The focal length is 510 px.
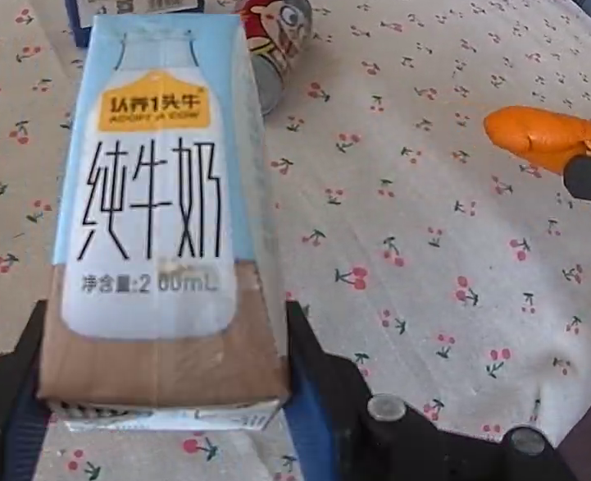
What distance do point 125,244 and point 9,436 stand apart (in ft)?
0.146

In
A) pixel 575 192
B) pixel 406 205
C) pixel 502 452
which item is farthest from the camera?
pixel 406 205

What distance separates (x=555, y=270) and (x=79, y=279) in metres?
0.264

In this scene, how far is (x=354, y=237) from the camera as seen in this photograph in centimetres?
26.1

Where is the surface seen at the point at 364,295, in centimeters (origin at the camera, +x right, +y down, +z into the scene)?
(3.5, 2.7, 24.7)

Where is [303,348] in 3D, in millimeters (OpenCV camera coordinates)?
(2, 22, 100)

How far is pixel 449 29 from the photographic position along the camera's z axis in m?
0.378

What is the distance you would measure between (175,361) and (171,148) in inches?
1.87

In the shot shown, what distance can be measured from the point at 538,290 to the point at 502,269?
0.084 ft

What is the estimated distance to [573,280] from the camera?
0.875 feet

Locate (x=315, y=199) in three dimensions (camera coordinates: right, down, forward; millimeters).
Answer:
(11, -22, 268)

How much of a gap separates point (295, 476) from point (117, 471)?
7.3 centimetres

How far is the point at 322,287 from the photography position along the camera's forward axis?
0.799 ft

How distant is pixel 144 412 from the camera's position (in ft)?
0.293

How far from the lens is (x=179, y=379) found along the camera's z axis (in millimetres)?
89

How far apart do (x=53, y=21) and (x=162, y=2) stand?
0.084m

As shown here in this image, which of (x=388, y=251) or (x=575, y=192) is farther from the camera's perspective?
(x=388, y=251)

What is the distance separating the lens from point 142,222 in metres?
0.099

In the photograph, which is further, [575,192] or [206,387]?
[575,192]

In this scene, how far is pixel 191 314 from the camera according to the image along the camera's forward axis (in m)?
0.094

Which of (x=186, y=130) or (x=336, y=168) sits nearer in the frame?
(x=186, y=130)

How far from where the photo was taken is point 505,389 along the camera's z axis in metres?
0.233

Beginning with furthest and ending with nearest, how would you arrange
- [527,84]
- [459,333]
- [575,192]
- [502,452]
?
[527,84] → [459,333] → [575,192] → [502,452]
